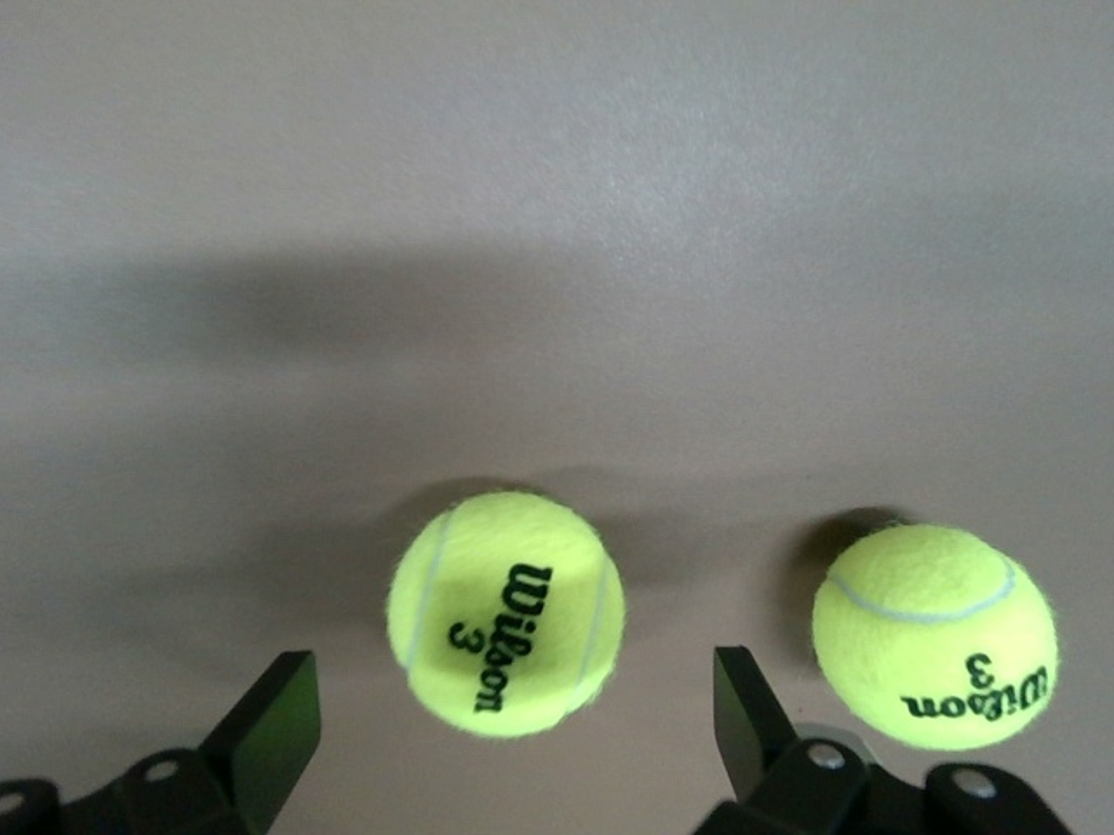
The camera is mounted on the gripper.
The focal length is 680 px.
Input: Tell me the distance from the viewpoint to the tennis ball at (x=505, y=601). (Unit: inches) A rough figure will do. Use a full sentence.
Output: The estimated depth of the tennis ball at (x=505, y=601) from the camera is 6 inches.
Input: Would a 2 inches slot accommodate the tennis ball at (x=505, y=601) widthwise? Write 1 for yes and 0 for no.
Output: 0
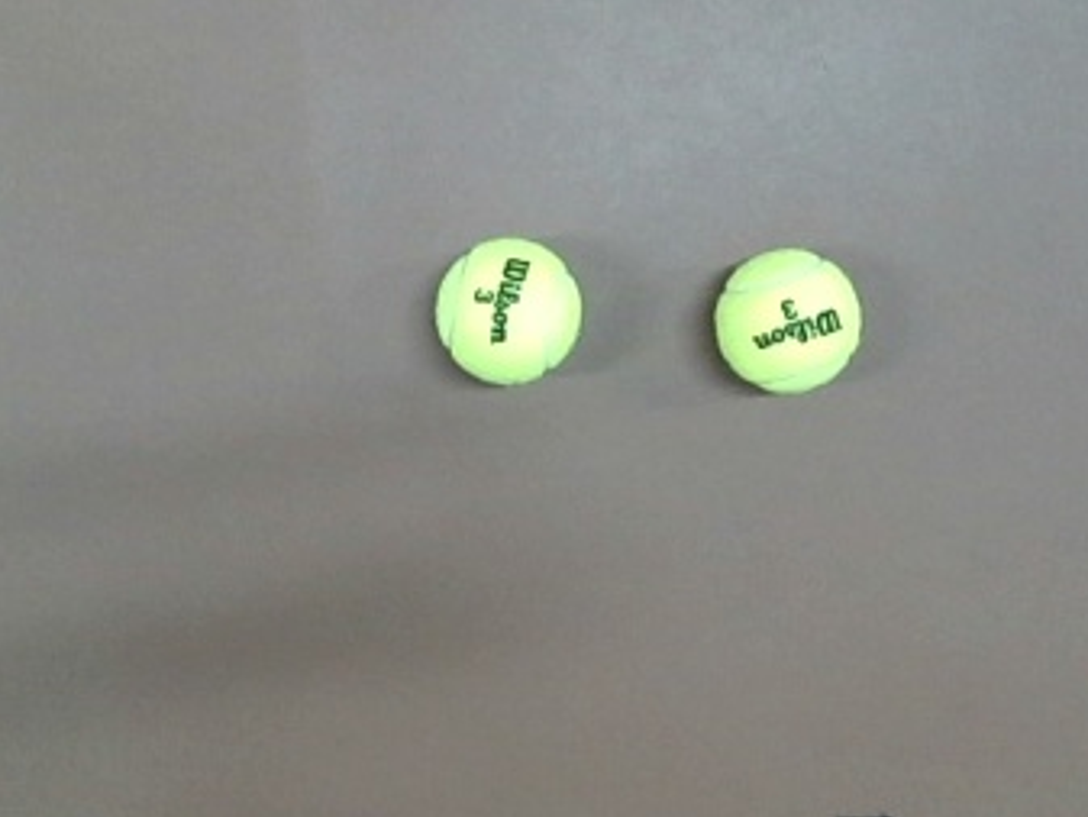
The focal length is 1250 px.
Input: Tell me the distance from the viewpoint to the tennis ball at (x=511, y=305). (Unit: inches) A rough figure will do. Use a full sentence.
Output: The estimated depth of the tennis ball at (x=511, y=305) from the camera is 22 inches.
